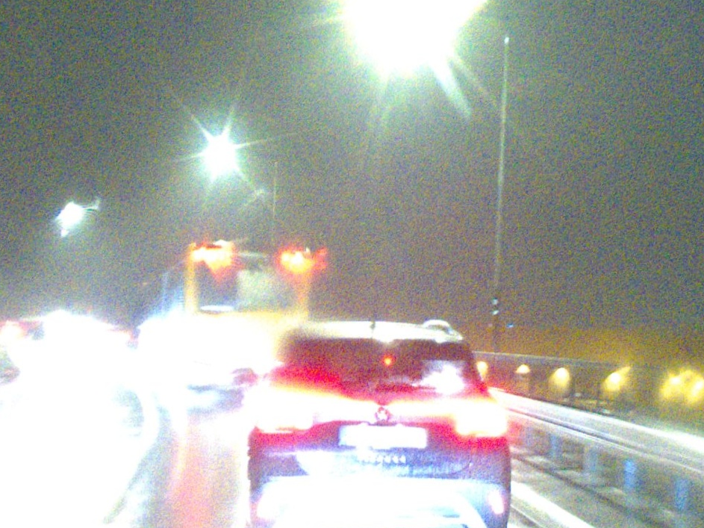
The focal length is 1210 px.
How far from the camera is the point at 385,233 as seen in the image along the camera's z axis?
22.4 feet

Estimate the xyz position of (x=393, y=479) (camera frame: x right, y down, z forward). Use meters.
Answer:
(0.23, 1.16, 6.77)

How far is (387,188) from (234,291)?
656 inches

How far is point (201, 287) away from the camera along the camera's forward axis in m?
23.2

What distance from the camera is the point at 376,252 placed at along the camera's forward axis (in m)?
6.77

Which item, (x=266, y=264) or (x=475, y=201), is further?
(x=266, y=264)

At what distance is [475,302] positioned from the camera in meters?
6.98

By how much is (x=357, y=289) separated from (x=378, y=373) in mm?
466

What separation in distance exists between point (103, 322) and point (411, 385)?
51.2 metres

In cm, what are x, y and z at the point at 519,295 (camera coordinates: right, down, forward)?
(93, 17, 664)

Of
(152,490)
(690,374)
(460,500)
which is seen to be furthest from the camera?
(690,374)

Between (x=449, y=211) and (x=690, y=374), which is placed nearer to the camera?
(x=449, y=211)

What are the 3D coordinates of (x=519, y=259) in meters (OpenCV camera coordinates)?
(0.97, -0.02, 6.94)

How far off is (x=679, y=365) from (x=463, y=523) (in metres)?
11.2

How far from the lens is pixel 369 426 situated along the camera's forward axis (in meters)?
6.78

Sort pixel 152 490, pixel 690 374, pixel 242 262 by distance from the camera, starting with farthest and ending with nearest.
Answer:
pixel 242 262 > pixel 690 374 > pixel 152 490

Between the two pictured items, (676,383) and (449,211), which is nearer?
(449,211)

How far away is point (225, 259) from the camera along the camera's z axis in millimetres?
23354

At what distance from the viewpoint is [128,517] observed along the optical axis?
9688 mm

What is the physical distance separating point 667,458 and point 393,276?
11.1 feet

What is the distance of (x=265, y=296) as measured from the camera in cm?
2347

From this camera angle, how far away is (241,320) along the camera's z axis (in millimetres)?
23315

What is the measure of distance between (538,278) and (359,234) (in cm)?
106
